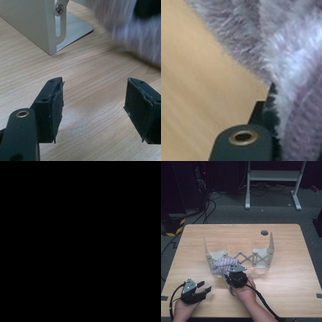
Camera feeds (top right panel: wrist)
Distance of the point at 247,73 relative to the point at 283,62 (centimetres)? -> around 11 cm
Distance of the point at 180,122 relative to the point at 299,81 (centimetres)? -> around 12 cm
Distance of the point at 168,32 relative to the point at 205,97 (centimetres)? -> around 6 cm
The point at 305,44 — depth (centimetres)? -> around 7 cm
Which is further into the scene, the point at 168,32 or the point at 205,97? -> the point at 168,32
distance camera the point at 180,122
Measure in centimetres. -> around 18 cm
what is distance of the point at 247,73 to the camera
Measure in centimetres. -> around 19 cm
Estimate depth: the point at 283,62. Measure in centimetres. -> around 7 cm
